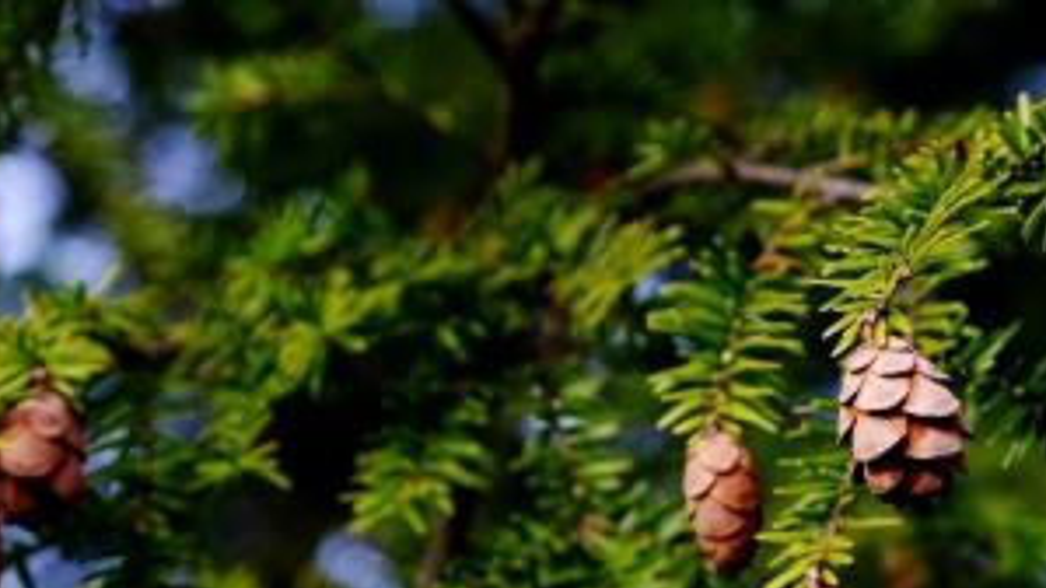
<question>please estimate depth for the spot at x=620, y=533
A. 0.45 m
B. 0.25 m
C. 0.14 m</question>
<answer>A. 0.45 m</answer>
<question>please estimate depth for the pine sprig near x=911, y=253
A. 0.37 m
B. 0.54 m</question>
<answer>A. 0.37 m</answer>
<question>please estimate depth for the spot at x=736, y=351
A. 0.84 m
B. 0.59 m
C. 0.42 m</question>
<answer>C. 0.42 m</answer>
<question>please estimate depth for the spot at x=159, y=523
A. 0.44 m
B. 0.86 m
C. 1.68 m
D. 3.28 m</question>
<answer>A. 0.44 m</answer>
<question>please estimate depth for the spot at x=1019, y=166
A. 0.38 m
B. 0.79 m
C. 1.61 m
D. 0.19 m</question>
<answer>A. 0.38 m</answer>
